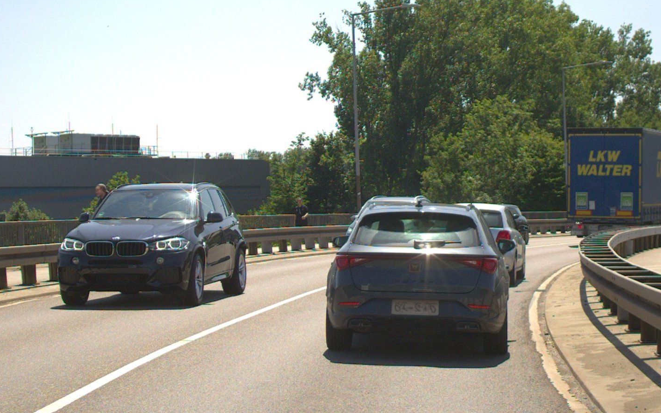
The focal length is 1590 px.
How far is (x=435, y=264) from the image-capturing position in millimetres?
14050

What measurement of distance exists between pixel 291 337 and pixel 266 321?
2.10 m

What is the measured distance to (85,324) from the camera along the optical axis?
1900 centimetres

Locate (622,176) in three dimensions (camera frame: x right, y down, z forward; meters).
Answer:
(9.84, -1.01, 53.80)

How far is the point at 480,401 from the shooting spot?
39.9ft

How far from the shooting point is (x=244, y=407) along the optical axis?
1158 centimetres

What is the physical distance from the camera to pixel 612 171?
5391cm

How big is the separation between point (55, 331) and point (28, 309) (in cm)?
357

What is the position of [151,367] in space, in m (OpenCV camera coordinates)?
(-1.59, 1.42, 14.11)

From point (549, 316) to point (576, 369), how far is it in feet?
22.8

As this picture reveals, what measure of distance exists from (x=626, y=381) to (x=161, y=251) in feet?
35.4

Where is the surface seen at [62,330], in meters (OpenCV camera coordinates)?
(-3.08, 1.41, 18.29)

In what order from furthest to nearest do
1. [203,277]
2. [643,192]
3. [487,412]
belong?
[643,192] → [203,277] → [487,412]

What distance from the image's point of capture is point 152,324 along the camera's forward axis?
1899cm

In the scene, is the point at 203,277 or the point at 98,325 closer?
the point at 98,325

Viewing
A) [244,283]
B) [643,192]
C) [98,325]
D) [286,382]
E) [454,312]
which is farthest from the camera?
[643,192]

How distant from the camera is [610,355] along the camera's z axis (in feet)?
48.9

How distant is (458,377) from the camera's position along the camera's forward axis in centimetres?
1367

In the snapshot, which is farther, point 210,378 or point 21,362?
point 21,362

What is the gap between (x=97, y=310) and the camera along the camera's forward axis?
21701 mm

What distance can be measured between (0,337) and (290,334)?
3.21 meters

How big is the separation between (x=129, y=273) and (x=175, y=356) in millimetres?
7119

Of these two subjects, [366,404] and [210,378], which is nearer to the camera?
[366,404]
